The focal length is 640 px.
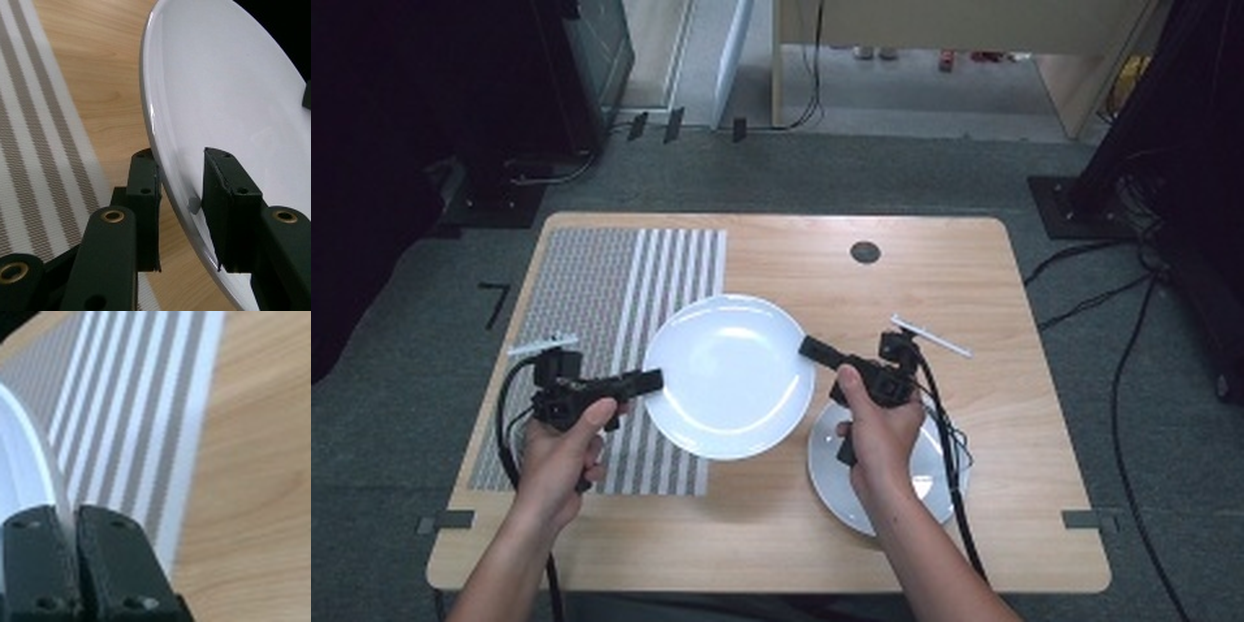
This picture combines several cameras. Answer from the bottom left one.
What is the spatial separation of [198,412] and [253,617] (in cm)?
12.3

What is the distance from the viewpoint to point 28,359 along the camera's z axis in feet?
1.821

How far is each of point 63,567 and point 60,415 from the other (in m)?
0.378

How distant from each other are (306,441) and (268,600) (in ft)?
0.221

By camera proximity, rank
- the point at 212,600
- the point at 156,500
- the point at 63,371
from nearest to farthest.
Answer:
the point at 212,600 → the point at 156,500 → the point at 63,371

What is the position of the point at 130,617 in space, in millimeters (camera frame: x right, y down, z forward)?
(-3, 17, 73)

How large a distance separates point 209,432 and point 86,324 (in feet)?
0.693

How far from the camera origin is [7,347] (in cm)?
61.2

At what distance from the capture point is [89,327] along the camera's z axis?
48.7cm

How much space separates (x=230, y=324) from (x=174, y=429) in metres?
0.062

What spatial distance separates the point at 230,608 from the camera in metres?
0.258

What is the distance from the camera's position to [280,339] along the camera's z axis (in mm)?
320

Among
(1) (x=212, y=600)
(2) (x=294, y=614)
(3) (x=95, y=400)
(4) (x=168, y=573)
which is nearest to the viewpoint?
(2) (x=294, y=614)

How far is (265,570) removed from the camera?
0.256 meters

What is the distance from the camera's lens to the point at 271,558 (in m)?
0.258

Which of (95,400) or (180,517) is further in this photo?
(95,400)

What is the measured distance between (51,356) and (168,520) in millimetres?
254

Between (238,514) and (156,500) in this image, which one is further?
(156,500)

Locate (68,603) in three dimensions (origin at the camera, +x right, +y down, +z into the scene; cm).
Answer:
(-1.0, 1.6, 7.6)

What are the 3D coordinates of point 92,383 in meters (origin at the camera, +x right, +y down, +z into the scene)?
(-0.044, -0.057, 0.440)

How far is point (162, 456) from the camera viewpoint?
13.42 inches

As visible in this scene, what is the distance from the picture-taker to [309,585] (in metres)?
0.240
